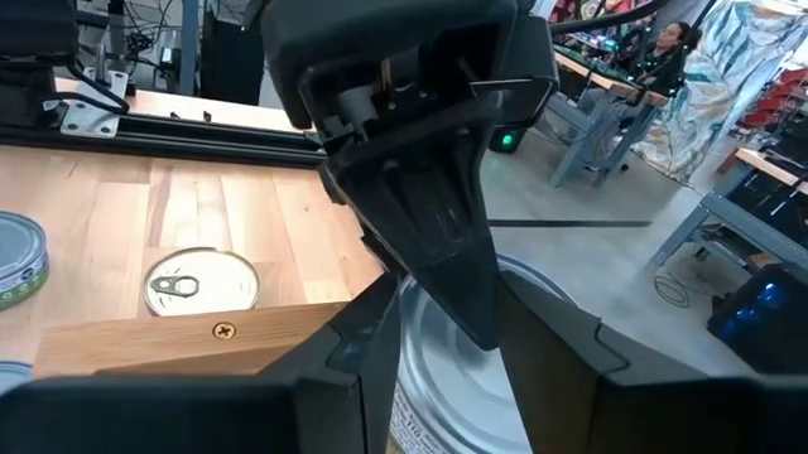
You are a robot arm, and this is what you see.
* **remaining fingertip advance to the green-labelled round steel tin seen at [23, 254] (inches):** 8
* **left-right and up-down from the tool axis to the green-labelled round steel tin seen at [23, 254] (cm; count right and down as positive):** (-30, 8)
